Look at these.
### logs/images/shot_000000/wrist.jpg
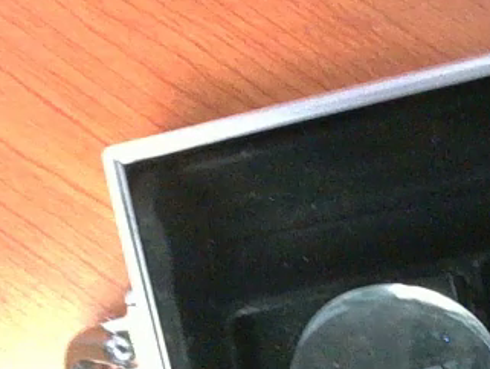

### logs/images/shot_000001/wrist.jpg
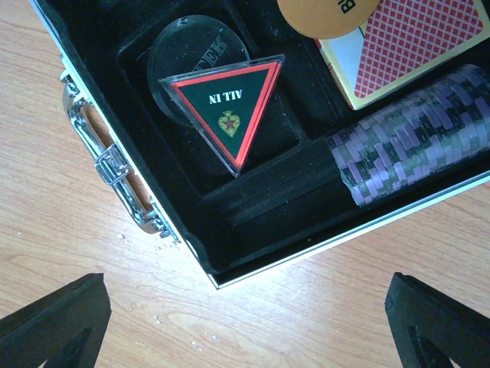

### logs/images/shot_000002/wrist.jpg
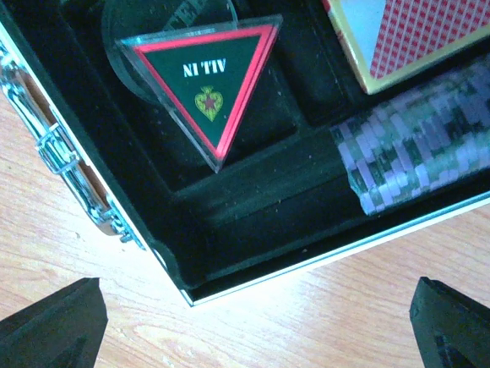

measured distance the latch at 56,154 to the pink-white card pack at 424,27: 6.9 inches
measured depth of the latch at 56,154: 6.8 inches
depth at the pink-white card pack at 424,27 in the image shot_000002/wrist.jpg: 4.5 inches
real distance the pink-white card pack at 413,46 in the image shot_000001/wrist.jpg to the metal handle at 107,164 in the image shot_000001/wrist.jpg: 7.4 inches
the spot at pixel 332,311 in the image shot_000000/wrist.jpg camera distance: 6.9 inches
